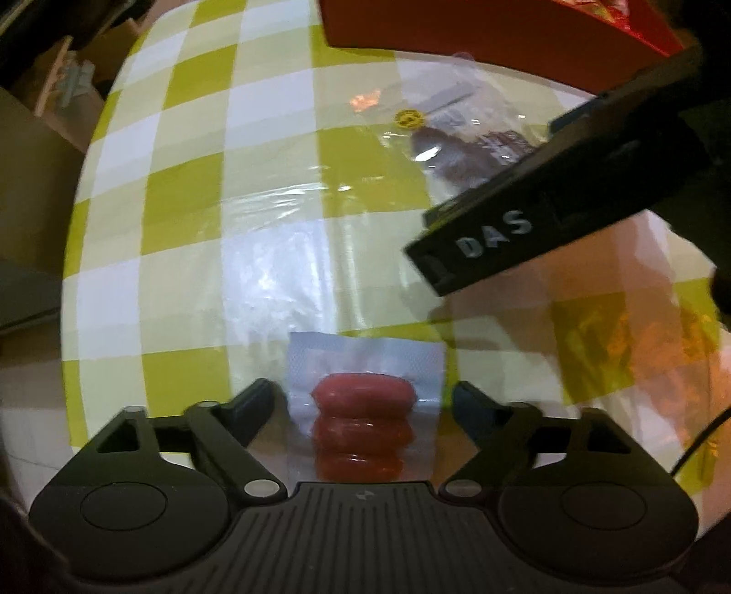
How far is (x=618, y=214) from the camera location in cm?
6.6

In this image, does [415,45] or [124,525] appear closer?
[124,525]

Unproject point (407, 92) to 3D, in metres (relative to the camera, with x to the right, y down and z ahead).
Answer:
(0.025, -0.127, 0.172)

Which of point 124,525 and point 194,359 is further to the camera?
point 194,359

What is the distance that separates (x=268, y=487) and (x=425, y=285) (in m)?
0.117

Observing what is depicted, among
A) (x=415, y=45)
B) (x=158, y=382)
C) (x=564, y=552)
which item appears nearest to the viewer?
(x=564, y=552)

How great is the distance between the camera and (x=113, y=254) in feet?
0.535

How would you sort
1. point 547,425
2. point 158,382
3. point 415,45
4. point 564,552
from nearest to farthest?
1. point 564,552
2. point 547,425
3. point 158,382
4. point 415,45

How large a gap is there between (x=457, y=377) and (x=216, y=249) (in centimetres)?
13.3

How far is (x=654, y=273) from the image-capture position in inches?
6.04

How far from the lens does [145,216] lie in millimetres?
166

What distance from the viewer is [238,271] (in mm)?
159

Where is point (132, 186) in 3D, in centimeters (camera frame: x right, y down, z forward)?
(-14.7, -7.7, 16.9)

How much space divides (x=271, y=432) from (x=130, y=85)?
11.35 inches

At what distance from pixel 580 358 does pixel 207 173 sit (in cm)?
22.6

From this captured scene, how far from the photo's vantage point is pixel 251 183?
6.53 inches

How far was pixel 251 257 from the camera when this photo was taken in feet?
0.525

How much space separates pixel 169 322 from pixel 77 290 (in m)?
0.084

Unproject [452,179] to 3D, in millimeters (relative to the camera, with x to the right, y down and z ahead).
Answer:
(45, -66, 163)

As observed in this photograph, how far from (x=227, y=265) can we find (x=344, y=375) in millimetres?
80

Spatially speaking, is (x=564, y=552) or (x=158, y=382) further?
(x=158, y=382)

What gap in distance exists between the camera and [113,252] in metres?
0.163

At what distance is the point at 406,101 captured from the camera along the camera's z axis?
171mm
